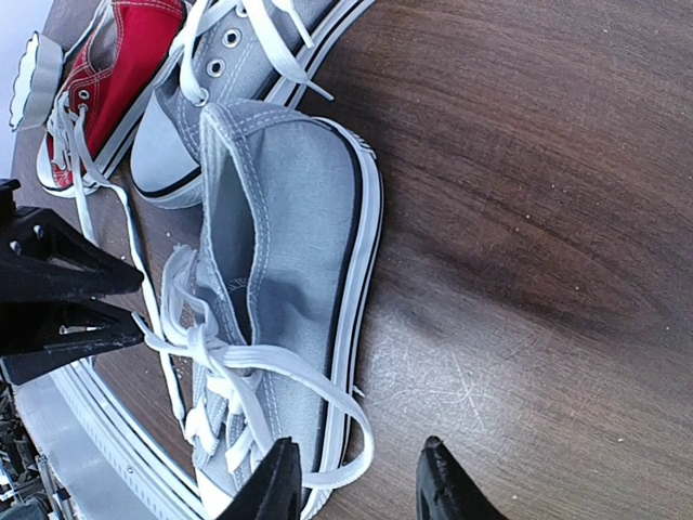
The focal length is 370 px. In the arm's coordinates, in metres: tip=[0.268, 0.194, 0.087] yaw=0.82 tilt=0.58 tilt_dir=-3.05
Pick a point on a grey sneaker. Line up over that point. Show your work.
Grey sneaker: at (249, 43)
Where the gripper would land: (431, 368)
Offset right in the image: about -0.066 m
Offset up in the image: about 0.150 m
Image right, in the arm's axes = (cos(yaw), sin(yaw)) = (cos(0.82), sin(0.82)) = (0.682, 0.731)
Image up, in the arm's axes = (-sin(yaw), cos(yaw)) = (-0.731, 0.682)
Move = offset right * image right + offset up * image up = -0.066 * (0.682, 0.731) + 0.150 * (-0.731, 0.682) = (-0.155, 0.054) m
New position = tip + move = (0.268, 0.194) + (-0.155, 0.054) = (0.113, 0.248) m
Distance to move = sqrt((-0.155)^2 + 0.054^2) = 0.164 m
Lined up before the move (within 0.02 m)? 0.164 >= 0.02, so no
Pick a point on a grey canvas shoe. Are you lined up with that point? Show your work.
Grey canvas shoe: at (273, 286)
Where the gripper would land: (431, 368)
Offset right in the image: about -0.054 m
Offset up in the image: about 0.041 m
Image right, in the arm's axes = (cos(yaw), sin(yaw)) = (cos(0.82), sin(0.82)) = (0.682, 0.731)
Image up, in the arm's axes = (-sin(yaw), cos(yaw)) = (-0.731, 0.682)
Move = offset right * image right + offset up * image up = -0.054 * (0.682, 0.731) + 0.041 * (-0.731, 0.682) = (-0.067, -0.012) m
New position = tip + move = (0.268, 0.194) + (-0.067, -0.012) = (0.201, 0.182) m
Distance to move = sqrt((-0.067)^2 + (-0.012)^2) = 0.068 m
Lined up (within 0.02 m)? 0.068 >= 0.02, so no
